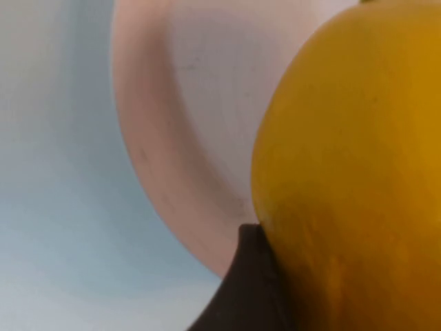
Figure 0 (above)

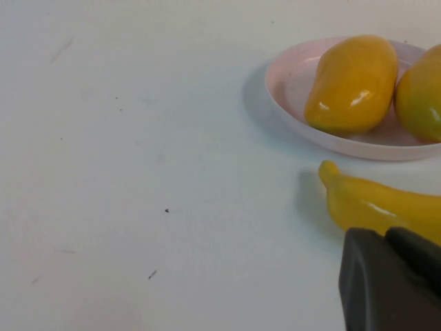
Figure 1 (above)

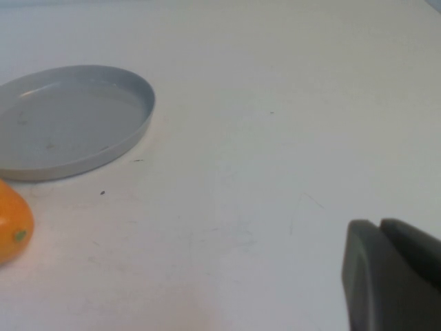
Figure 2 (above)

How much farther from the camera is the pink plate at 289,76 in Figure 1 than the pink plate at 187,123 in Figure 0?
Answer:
24.2 cm.
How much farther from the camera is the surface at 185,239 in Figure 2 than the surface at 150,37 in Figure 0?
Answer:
15.3 cm.
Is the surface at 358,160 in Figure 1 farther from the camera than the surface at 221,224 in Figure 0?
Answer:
Yep.
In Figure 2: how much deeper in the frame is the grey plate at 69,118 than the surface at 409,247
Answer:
33.8 cm.
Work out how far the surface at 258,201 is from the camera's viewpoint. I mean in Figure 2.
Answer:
33.8 cm.
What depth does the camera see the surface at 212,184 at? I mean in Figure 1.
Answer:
30.7 cm.
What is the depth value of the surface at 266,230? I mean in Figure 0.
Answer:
10.3 cm.
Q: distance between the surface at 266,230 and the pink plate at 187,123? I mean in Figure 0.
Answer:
7.4 cm.
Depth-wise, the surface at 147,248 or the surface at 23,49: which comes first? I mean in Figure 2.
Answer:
The surface at 147,248.
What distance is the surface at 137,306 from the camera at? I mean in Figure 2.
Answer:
26.5 cm.
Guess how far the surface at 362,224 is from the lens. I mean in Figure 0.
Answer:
7.7 cm.
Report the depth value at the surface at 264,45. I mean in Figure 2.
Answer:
58.4 cm.
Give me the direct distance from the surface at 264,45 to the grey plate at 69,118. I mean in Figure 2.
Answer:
29.1 cm.
